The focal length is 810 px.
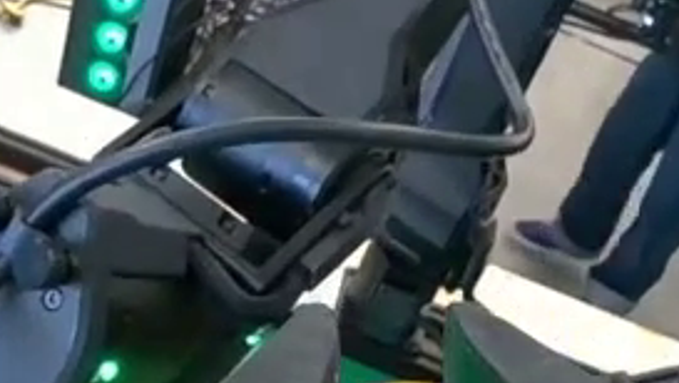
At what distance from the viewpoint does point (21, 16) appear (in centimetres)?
264.6

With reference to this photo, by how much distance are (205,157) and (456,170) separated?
23.4cm

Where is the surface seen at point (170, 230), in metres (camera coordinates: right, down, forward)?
(-0.049, 0.011, 0.233)

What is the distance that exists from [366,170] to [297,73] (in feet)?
0.135

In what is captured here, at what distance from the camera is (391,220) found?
1.632 feet

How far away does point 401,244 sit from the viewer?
0.503 m

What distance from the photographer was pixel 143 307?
220 mm

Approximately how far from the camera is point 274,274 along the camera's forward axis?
0.246m

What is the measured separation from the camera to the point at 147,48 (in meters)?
1.800

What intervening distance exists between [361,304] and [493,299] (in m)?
0.161

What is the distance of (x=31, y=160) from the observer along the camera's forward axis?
586mm

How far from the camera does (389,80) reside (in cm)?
27.1

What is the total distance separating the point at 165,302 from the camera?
9.11 inches

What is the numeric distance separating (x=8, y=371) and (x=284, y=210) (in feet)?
0.322

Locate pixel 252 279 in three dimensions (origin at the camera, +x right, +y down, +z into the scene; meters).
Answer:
(-0.026, 0.027, 0.243)

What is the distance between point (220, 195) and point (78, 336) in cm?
8.9

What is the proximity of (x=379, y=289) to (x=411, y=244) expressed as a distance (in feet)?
0.157

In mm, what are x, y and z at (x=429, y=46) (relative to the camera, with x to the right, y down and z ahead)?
(31, -51, 283)
